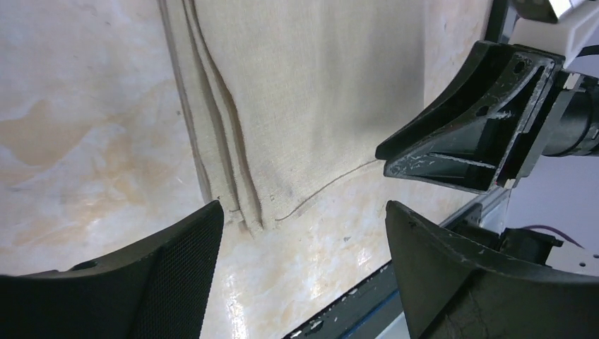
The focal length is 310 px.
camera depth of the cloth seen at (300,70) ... 24.2 centimetres
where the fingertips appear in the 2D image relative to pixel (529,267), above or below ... Above
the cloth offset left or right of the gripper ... Left by 0.4 centimetres
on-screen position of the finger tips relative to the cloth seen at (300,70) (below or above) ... Below
